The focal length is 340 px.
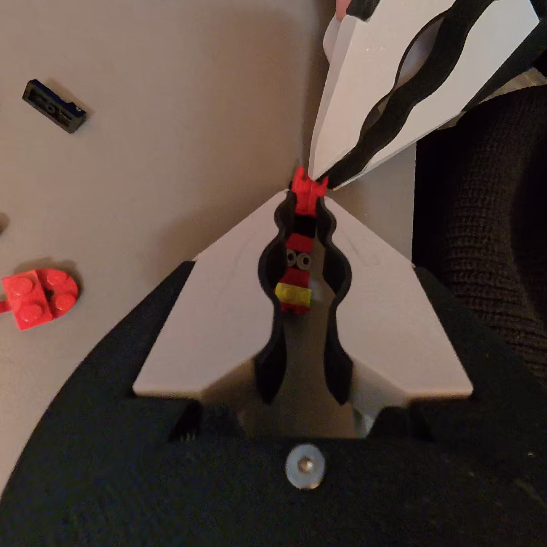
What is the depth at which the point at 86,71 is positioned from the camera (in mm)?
123

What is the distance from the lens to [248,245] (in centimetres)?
10.4

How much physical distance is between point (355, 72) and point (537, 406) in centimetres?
10.9

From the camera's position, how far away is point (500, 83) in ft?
0.400

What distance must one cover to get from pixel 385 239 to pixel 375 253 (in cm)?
9.7

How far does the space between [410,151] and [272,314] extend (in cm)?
17.3

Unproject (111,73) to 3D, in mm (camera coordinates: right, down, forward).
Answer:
(-59, -76, 126)

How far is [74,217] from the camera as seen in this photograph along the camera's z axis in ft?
0.395

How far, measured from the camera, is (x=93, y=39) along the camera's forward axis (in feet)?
0.405

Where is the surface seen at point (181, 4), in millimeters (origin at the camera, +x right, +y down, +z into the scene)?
(-38, -117, 139)

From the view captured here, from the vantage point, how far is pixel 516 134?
0.187 metres

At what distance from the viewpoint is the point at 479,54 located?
4.41 inches

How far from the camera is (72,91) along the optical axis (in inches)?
4.74

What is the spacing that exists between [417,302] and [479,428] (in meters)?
0.031

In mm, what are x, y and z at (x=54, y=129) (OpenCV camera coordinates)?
(-72, -50, 118)

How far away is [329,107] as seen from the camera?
120mm

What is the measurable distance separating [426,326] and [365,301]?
1.5cm

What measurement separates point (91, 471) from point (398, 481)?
0.047 metres
